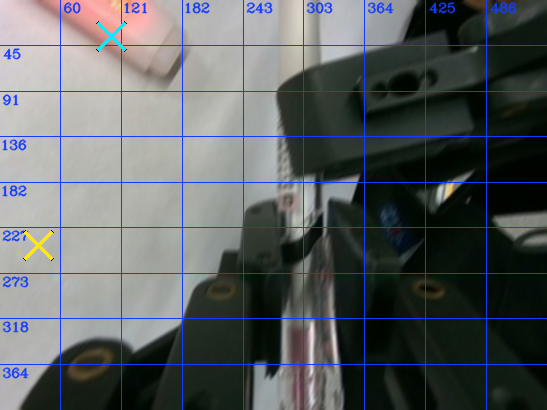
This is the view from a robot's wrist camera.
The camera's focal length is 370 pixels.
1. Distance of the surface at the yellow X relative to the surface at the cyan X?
80 millimeters.
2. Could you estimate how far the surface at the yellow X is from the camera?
122 millimeters.
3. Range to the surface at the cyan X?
137 millimeters.
